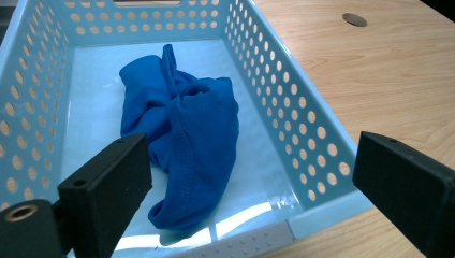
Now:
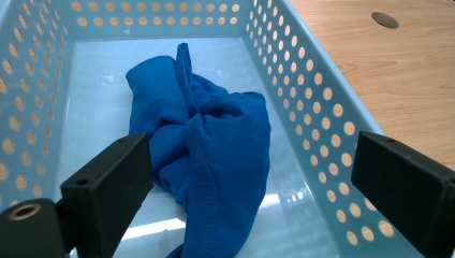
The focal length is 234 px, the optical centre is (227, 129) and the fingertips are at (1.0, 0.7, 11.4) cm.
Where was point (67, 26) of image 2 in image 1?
[67, 35]
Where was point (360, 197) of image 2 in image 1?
[314, 158]
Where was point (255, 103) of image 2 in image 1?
[223, 84]
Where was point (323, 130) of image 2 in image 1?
[286, 108]
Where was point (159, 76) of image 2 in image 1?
[146, 70]
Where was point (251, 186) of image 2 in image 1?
[221, 148]
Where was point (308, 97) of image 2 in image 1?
[273, 82]
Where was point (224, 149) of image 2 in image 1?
[196, 118]
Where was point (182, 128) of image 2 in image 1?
[165, 108]
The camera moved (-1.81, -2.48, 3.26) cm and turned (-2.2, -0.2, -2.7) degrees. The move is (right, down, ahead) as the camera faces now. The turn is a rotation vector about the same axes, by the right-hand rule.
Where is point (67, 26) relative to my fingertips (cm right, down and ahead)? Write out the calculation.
Same point in image 1: (67, 35)
Lens distortion: small, but there's too little parallax to triangulate reliably
Depth by eye ≈ 23.2 cm
Right of the camera ≈ -16.2 cm
Down from the camera ≈ -10.3 cm
Offset = (right, down, depth) - fingertips = (-16.2, -10.3, 23.2) - (1.0, 0.7, 11.4) = (-17.2, -11.0, 11.8) cm
If I closed now, would that point be between the fingertips? no
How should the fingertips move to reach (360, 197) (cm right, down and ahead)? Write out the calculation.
Same point in image 1: (314, 158)
Lens distortion: small
Without the rotation = (314, 158) rotated by (2.2, 0.2, 2.7) degrees = (313, 153)
Shift in x = 313 - 360 = -47 px
Pixels from centre = 313 - 227 = 86 px
Depth = (focal length · move right - pixels from centre · move ahead) / shift = (234 · (-1.81) - 86 · 3.26) / (-47) = (-423.54 - 280.36) / (-47) = -703.9 / (-47) = 15.0 cm
Right of the camera = (x - centre x) · depth / focal length = (360 - 227) · 15.0 / 234 = 8.5 cm
Down from the camera = (y - centre y) · depth / focal length = (197 - 129) · 15.0 / 234 = 4.4 cm
Offset = (right, down, depth) - fingertips = (8.5, 4.4, 15.0) - (1.0, 0.7, 11.4) = (7.5, 3.7, 3.6) cm
If I closed now, would that point be between the fingertips? no
